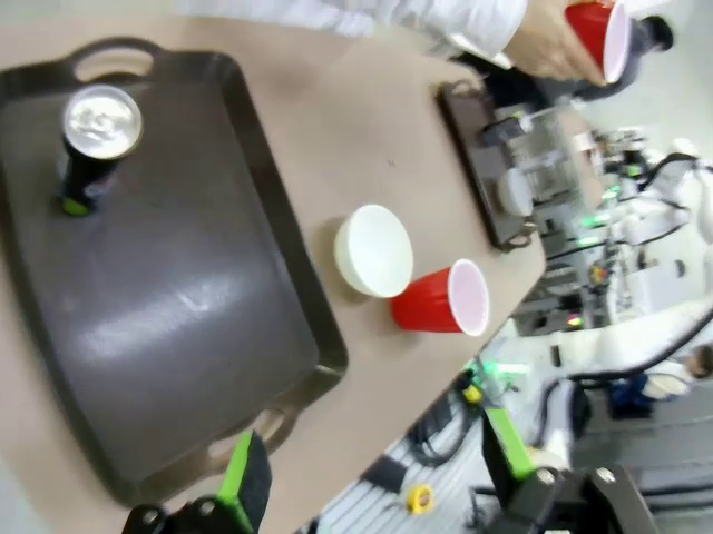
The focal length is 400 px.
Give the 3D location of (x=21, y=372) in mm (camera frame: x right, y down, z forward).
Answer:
(-254, 75, 225)

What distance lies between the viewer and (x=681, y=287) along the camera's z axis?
6.999ft

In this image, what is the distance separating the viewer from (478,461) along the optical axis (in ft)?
2.97

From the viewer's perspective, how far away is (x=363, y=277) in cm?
44.4

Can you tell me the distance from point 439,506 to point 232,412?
0.64 m

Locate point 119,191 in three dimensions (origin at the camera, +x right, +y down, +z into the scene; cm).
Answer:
(-20.5, -7.1, 30.5)

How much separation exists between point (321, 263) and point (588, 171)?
2445 millimetres

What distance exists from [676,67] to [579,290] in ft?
9.22

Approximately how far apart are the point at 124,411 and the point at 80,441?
4.9 cm

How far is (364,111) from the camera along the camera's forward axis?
1.927 feet

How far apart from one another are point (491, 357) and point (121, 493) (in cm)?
93.7

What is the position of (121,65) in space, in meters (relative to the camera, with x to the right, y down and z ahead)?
(-0.229, -0.204, 0.312)

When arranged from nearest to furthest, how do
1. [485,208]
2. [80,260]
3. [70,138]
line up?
[70,138]
[80,260]
[485,208]

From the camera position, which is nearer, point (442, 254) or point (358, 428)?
point (358, 428)

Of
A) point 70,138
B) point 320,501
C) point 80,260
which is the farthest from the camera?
point 320,501

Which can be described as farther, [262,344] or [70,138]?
[262,344]

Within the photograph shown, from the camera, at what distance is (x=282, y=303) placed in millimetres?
416

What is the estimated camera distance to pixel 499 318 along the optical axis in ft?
2.58

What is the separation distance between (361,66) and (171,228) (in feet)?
1.45

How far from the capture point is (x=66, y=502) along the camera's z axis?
22.3 centimetres

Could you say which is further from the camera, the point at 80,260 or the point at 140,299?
the point at 140,299

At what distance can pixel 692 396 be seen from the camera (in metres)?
2.76

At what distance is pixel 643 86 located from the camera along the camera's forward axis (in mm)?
3062
